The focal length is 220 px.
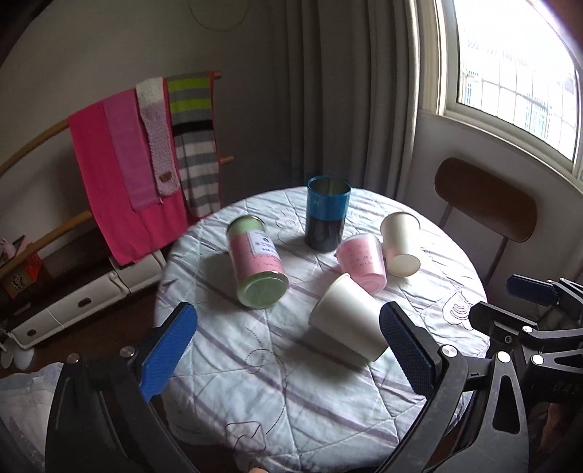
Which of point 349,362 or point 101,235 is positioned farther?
point 101,235

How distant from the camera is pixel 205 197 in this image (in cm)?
107.2

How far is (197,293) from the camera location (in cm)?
30.1

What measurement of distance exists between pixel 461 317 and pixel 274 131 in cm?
153.0

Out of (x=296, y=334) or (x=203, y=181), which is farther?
(x=203, y=181)

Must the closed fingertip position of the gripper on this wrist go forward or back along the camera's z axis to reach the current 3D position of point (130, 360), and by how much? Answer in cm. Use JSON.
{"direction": "back", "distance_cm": 7.3}

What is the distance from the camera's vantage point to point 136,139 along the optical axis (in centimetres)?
74.6

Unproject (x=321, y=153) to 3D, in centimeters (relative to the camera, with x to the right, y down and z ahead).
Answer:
(20.3, -48.9, 120.4)

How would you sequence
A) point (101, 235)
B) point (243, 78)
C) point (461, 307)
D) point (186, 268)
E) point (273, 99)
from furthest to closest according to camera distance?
point (273, 99)
point (243, 78)
point (101, 235)
point (186, 268)
point (461, 307)

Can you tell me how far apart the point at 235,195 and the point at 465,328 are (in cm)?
152.7

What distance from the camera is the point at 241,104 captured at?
121.7cm

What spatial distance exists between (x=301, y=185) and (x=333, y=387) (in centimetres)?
129.6

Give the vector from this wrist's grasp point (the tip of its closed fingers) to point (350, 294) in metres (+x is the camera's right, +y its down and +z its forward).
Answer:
(0.066, 0.021, 0.087)

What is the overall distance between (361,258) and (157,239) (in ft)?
3.405

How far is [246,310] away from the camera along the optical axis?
279 mm

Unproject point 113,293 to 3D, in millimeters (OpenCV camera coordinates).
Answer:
(-967, 303, 954)

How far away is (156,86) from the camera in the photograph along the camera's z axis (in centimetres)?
68.2

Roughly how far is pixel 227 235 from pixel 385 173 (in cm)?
81.4

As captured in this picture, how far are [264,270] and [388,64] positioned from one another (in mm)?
884

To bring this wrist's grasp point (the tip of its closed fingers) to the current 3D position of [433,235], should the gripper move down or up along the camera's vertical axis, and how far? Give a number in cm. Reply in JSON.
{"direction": "up", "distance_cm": 4.3}

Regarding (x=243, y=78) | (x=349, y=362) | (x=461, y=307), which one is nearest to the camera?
(x=349, y=362)

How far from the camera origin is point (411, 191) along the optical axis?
0.869m

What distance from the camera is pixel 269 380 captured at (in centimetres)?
20.3

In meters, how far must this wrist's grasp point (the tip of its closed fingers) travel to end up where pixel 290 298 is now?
0.170

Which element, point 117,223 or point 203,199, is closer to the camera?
point 117,223

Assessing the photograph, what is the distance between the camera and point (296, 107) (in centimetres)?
110.6

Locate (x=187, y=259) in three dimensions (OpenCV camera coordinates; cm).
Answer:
(-16.9, 3.4, 36.1)
